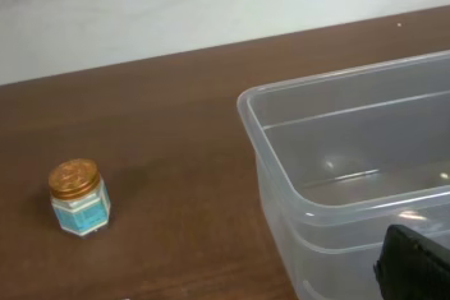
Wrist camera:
Q1. How far is the container @ (384,138) from where the picture was taken? Tell me briefly.
A1. About 33.3 centimetres from the camera.

Q2. For a two-finger grasp, how wide is the jar @ (81,202)? Tell me briefly.
A2. I'd estimate 4.2 centimetres.

Q3. What depth would a depth sensor at the camera report for the jar @ (81,202)? Tell me briefly.
A3. It's roughly 31.5 centimetres from the lens.

